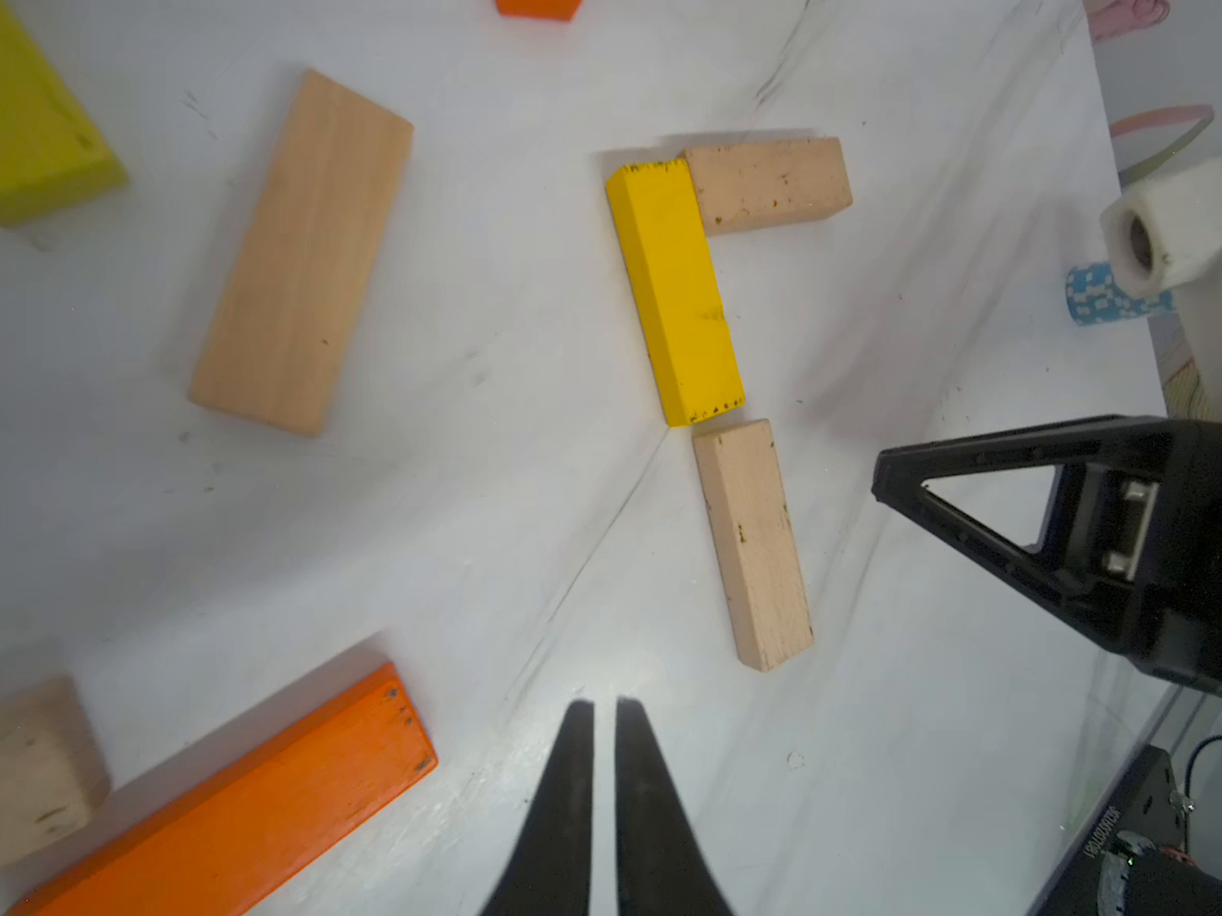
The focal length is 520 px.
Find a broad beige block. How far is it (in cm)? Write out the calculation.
Pixel: (744, 503)
Edges: (730, 428), (780, 663)
Apparent size = √((780 - 730)² + (663 - 428)²) = 240 px
Real size ≈ 8.8 cm
Distance = focal length · real size / apparent size = 520 · 8.8 / 240 = 19.1 cm
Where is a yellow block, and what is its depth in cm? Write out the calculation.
Pixel: (650, 192)
Edges: (635, 301), (715, 281)
Apparent size = √((715 - 635)² + (301 - 281)²) = 82 px
Real size ≈ 3.1 cm
Distance = focal length · real size / apparent size = 520 · 3.1 / 82 = 19.7 cm
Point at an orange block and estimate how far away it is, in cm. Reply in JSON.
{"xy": [221, 846], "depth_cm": 12.4}
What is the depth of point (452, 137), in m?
0.170
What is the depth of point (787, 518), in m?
0.209
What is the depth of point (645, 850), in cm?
6.3
